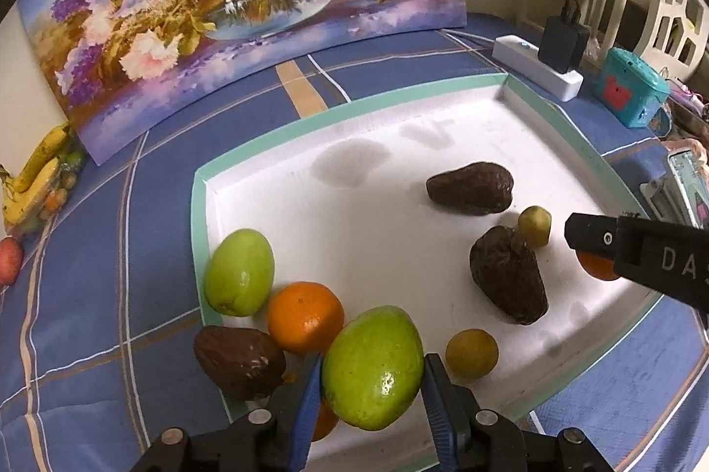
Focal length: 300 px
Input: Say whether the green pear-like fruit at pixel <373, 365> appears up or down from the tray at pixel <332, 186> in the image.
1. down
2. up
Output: 1.
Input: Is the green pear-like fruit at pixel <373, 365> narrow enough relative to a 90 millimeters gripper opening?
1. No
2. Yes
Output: 2.
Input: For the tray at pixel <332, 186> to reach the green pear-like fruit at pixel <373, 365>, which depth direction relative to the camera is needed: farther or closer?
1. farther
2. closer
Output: 2.
